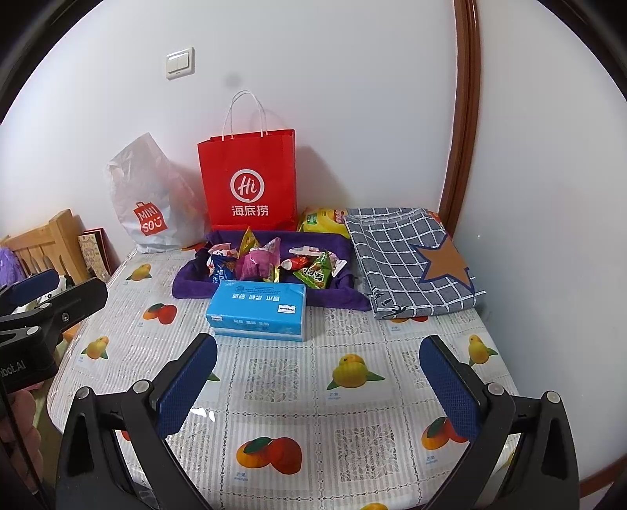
> Should the operator aim the camera further right or left to push the purple cloth @ (192, 282) out of the frame sooner?
right
> Which way should the gripper drift, right or left, to bump into the white plastic bag @ (160, 211)?
left
> If something moved straight from the lens to each object at the same pace, which trip, to the blue tissue pack or the yellow snack packet @ (314, 220), would be quicker?
the blue tissue pack
> Suppose a camera move to centre the purple cloth @ (192, 282) is too small. Which side of centre will the purple cloth @ (192, 282) still be on, right or left?
left
